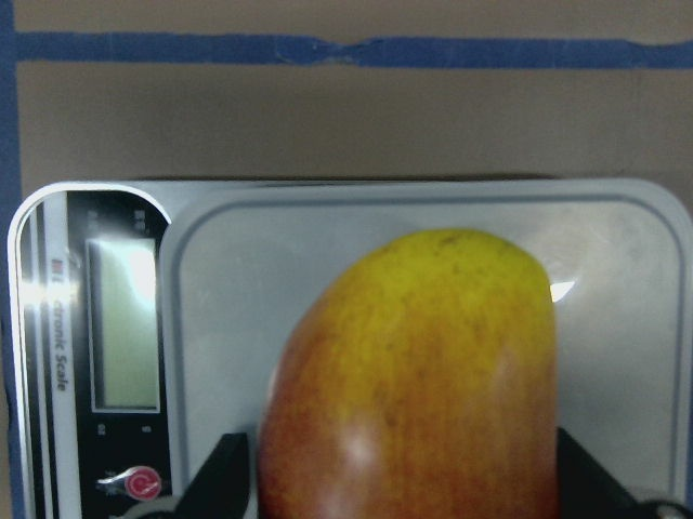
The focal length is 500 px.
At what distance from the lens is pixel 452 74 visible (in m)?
0.172

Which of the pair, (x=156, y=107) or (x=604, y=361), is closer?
(x=604, y=361)

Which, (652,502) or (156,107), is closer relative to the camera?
(652,502)

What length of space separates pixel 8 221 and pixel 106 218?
50mm

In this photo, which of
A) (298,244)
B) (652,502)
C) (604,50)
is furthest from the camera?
(604,50)

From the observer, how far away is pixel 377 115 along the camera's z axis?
0.173 metres

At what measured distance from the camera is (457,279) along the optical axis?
124 millimetres

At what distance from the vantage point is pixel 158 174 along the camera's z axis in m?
0.175

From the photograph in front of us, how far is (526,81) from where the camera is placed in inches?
6.78

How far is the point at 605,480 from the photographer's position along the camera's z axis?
0.113 m

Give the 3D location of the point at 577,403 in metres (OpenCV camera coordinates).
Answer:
(0.065, 0.041, 0.144)

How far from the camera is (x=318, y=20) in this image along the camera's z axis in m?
0.170

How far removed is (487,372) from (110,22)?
0.541ft

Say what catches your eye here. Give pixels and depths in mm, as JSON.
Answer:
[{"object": "mango", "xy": [416, 378], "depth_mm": 112}, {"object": "silver scale", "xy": [617, 281], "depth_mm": 141}]

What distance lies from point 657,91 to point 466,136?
2.67 inches

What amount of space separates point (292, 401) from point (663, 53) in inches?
6.63

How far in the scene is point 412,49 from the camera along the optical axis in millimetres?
171

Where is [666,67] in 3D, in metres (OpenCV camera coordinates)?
(0.109, -0.067, 0.172)
